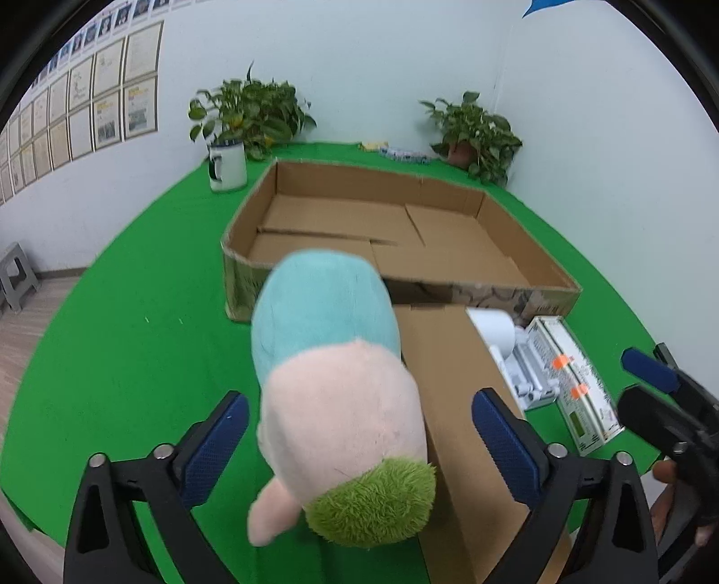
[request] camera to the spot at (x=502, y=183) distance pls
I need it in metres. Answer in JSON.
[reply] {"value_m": 0.996}
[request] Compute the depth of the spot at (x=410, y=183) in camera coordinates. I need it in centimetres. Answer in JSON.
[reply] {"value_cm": 48.8}
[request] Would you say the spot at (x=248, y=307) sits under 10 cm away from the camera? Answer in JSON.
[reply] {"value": false}
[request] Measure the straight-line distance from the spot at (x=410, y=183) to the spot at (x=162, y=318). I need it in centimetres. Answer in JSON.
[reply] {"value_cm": 46.9}
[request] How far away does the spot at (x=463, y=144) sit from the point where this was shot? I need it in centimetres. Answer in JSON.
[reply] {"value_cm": 98.4}
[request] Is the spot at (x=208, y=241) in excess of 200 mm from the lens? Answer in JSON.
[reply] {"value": true}
